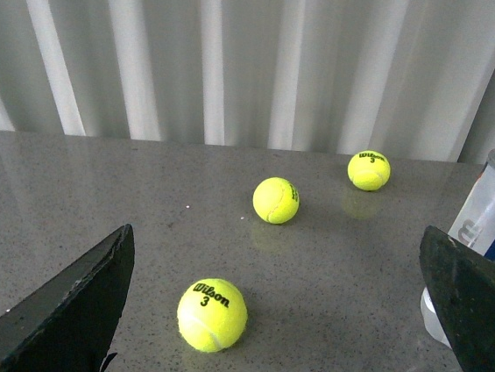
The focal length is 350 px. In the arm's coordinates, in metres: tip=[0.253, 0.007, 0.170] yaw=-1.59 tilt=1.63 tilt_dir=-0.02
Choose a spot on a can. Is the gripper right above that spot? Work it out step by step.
Can: at (488, 224)
Where the gripper would land: below the picture
Error right in the picture ≈ 0.206 m
Error up in the picture ≈ 0.162 m
Picture right, in the arm's axes = (cos(yaw), sin(yaw)) = (cos(-1.59), sin(-1.59)) = (-0.019, -1.000)
Picture up, in the arm's axes = (-sin(yaw), cos(yaw)) = (1.000, -0.019)
Move = error right · picture right + error up · picture up = 0.206 · (-0.019, -1.000) + 0.162 · (1.000, -0.019) = (0.158, -0.209) m
Goal = tip + move = (0.253, 0.007) + (0.158, -0.209) = (0.411, -0.202) m
Length of the move = √(0.158² + (-0.209)²) = 0.262 m
Lined up (within 0.02 m)? 0.262 ≥ 0.02, so no
